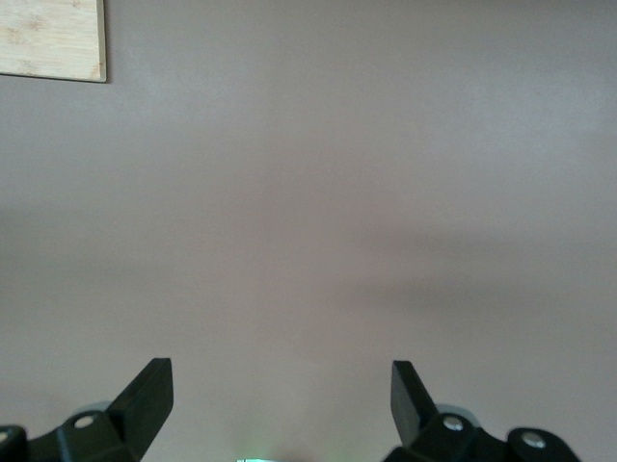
(1) Going by depth from the camera, is point (169,403) the nearer one relative to point (203,397)?
A. No
B. Yes
Solution: B. Yes
(2) Point (539,48) and point (203,397): distance?
A. 100.5 inches
B. 54.7 inches
C. 29.8 inches
Solution: C. 29.8 inches
(3) how about point (35,142), is it farther than 13 inches from the camera
A. No
B. Yes
Solution: B. Yes
